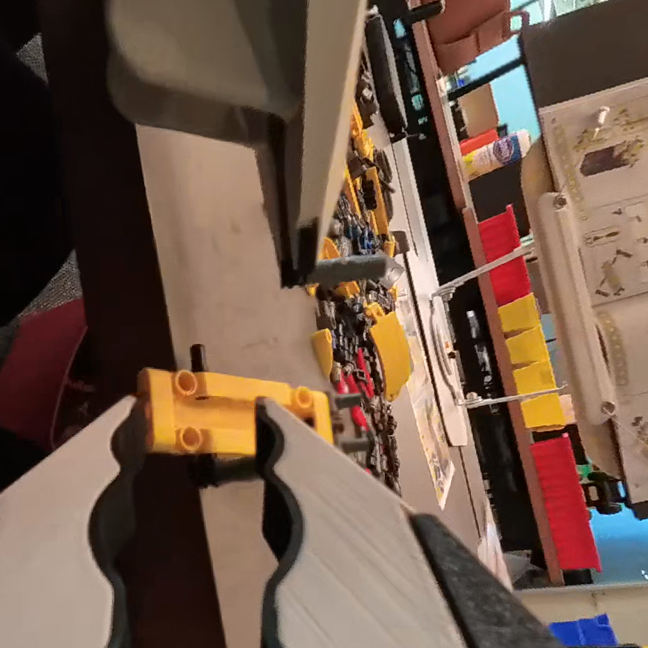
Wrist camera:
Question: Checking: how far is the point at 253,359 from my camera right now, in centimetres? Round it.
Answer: The camera is 22 cm from the point at 253,359.

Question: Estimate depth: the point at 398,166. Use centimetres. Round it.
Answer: Around 81 cm.

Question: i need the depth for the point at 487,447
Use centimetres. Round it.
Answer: About 199 cm from the camera.

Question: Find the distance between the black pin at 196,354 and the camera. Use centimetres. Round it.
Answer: I'd say 17 cm.

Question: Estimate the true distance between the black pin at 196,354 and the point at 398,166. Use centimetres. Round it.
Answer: Around 68 cm.

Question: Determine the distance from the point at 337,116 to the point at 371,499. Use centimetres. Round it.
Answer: Approximately 10 cm.

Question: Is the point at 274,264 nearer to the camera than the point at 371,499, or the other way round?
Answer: The point at 371,499 is nearer the lens.

